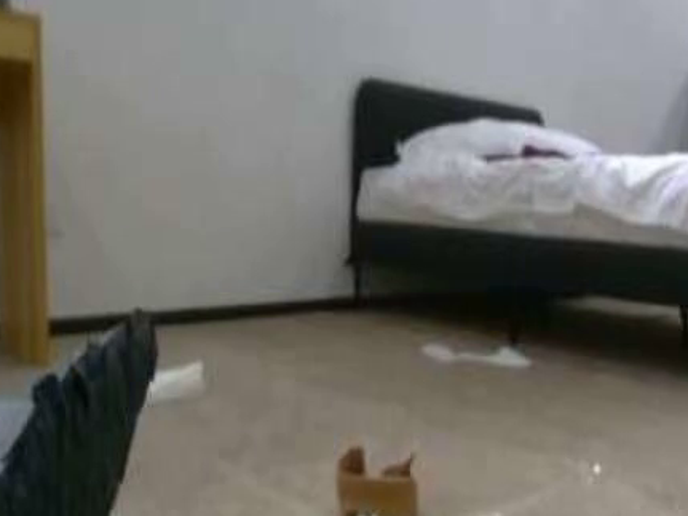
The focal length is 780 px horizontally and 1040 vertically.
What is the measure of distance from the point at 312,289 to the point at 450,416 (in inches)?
64.11

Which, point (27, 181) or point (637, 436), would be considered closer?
point (637, 436)

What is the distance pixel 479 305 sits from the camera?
12.921 ft

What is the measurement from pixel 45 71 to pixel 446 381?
1619 millimetres

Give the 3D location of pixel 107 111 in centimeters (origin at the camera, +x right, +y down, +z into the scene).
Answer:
(-85.1, -39.7, 297.7)

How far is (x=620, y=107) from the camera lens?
507.1 centimetres

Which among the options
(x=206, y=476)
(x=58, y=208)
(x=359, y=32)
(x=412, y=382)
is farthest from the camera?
(x=359, y=32)

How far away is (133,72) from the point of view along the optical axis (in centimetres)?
303.2

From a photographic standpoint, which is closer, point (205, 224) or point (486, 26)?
point (205, 224)

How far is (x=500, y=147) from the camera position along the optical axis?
3501 mm

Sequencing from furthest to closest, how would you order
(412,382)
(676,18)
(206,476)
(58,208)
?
(676,18), (58,208), (412,382), (206,476)

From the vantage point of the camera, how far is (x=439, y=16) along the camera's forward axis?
4.015 m

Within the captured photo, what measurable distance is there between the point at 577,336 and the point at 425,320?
0.693 metres

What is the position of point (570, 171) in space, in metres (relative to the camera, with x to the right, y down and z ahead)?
(0.838, -0.236, 2.811)

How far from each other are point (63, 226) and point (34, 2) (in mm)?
574

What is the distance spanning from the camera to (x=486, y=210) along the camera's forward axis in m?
3.066

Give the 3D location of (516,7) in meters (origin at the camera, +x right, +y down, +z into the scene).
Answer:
(0.982, -1.050, 4.384)

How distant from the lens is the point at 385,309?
3.772m

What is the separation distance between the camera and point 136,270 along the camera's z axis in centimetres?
303.8

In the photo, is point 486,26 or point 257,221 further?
point 486,26

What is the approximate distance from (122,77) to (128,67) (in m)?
0.037

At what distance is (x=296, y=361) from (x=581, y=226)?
3.514 feet

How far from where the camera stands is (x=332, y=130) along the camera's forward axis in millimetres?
3609
